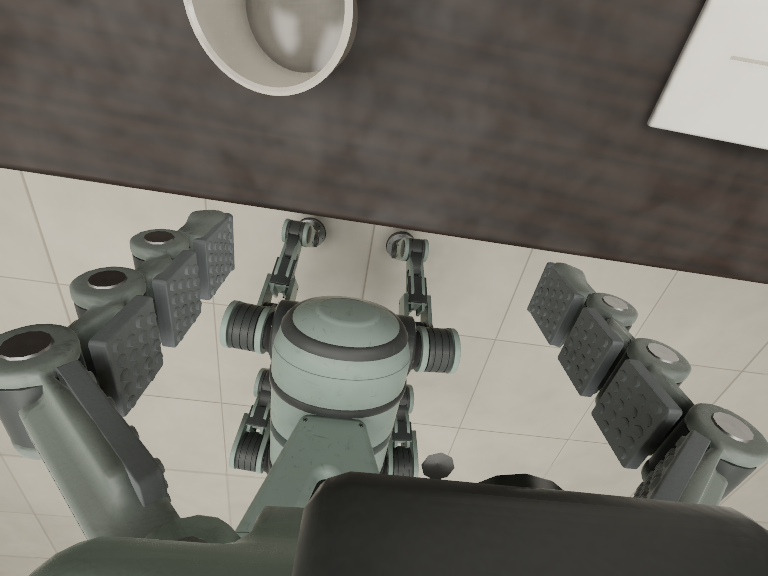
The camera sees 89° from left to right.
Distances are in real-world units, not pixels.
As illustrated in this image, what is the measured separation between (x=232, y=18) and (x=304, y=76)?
5.1 cm

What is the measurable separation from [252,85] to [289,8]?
9.4cm

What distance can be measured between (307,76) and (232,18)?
0.053 m

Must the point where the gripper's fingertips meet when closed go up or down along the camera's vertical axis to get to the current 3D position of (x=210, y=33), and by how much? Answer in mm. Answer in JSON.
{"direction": "up", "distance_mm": 124}

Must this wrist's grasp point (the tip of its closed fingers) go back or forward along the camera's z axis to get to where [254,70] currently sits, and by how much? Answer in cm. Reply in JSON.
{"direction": "forward", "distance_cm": 8.0}

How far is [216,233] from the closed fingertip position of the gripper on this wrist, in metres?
0.062

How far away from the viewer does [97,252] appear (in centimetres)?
122.9

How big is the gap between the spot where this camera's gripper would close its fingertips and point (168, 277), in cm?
7.6

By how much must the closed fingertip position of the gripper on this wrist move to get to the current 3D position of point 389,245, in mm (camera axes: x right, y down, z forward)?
(14, -121, 1049)

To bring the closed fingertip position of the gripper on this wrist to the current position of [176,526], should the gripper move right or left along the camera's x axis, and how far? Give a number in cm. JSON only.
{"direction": "left", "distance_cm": 3.0}

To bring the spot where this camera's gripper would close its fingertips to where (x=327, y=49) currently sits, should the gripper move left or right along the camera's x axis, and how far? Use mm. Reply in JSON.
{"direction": "left", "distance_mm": 42}

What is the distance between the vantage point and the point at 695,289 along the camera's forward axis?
4.323 feet

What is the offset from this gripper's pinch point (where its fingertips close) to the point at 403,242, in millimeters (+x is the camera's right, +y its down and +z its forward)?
(47, -107, 854)

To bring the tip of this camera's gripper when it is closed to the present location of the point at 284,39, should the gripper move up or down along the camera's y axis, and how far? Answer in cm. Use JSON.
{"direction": "up", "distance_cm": 16.2}

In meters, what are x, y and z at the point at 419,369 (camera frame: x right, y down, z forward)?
(0.068, 0.156, 0.748)

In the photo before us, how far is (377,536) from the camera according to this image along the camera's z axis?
2.1 cm

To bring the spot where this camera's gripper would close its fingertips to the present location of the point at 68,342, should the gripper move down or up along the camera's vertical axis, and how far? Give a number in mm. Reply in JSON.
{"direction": "down", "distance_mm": 20}

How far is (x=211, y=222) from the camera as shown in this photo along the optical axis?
0.127 metres

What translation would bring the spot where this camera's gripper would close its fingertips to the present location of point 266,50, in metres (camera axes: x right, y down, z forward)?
(-0.084, -0.156, 0.123)

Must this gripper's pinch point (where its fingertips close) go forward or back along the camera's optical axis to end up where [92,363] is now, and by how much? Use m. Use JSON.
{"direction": "back", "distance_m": 0.064}
